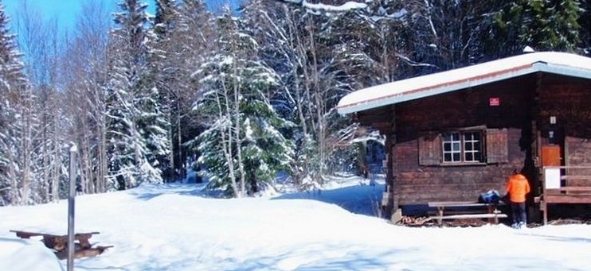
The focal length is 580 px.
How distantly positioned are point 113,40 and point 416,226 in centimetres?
2847

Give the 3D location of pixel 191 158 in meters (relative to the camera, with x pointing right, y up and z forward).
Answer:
(-7.81, -1.74, 44.78)

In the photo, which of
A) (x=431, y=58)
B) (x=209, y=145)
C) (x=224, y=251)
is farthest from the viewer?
(x=209, y=145)

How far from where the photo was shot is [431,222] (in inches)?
573

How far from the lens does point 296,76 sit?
27865 millimetres

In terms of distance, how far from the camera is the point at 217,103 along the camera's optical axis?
92.4ft

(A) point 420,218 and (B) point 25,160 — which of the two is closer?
(A) point 420,218

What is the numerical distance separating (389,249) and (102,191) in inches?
1214

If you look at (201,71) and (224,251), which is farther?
(201,71)

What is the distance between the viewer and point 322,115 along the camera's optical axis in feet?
90.7

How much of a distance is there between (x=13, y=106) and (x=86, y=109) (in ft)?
16.6

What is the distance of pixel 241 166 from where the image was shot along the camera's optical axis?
2662cm

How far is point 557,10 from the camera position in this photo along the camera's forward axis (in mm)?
19262

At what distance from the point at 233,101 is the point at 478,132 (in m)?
15.6

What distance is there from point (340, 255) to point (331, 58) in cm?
1948

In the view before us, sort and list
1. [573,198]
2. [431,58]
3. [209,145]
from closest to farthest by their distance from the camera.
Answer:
[573,198], [431,58], [209,145]

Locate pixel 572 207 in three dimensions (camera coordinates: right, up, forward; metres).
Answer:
(7.30, -1.90, 14.62)

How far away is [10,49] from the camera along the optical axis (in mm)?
31686

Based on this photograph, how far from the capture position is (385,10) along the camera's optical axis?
7711 millimetres

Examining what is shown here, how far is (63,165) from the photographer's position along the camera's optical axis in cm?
3793

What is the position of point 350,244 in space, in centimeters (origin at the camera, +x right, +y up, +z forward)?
(95, -190, 1002)

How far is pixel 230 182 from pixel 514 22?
15047 millimetres

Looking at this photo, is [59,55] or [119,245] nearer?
[119,245]
